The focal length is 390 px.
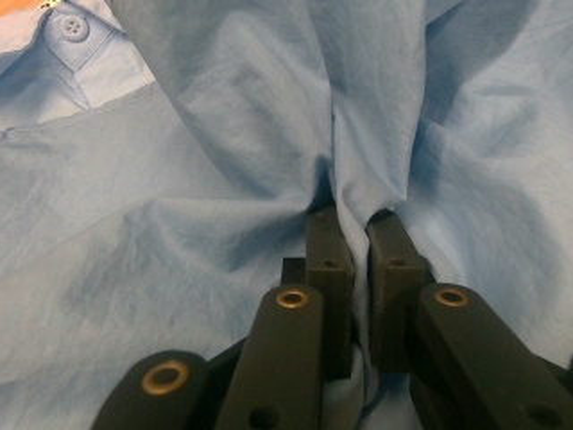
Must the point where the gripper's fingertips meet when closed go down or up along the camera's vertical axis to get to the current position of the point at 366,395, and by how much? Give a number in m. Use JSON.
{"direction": "down", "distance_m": 0.033}

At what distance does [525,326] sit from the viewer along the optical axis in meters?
0.09

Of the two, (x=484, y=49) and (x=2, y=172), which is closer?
(x=484, y=49)

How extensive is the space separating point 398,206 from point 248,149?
4.6cm

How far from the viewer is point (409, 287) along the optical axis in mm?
75

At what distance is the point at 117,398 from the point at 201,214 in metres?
0.07

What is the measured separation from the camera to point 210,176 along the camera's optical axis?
5.42 inches

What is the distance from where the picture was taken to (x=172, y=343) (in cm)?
10.0

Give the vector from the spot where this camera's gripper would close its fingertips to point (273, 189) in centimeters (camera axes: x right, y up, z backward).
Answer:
(-2.0, 1.4, -0.1)

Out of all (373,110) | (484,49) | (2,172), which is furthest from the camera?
(2,172)

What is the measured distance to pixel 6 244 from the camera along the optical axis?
141 millimetres

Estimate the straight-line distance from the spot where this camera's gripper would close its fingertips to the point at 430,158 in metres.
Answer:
0.04

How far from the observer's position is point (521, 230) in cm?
9.4

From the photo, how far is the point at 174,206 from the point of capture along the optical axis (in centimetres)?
12.4

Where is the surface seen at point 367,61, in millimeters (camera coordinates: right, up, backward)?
(21, 39, -97)

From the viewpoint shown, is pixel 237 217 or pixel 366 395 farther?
pixel 237 217

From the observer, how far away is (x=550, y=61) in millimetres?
127

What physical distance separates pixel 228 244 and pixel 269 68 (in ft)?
0.16

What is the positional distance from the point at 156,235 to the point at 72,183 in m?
0.06

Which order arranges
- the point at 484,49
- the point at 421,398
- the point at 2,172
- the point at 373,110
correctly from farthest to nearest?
the point at 2,172
the point at 484,49
the point at 373,110
the point at 421,398

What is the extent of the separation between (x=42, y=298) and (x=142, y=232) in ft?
0.11

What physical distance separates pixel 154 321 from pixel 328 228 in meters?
0.05

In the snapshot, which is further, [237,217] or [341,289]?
[237,217]

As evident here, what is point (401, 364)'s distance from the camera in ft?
0.25

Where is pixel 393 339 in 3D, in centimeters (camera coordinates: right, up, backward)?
(2.2, -2.5, -7.7)

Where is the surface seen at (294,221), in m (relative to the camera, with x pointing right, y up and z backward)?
(0.002, -0.002, -0.108)

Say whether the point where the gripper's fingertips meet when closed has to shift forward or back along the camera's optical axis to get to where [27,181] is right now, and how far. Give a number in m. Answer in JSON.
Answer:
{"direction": "forward", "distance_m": 0.050}
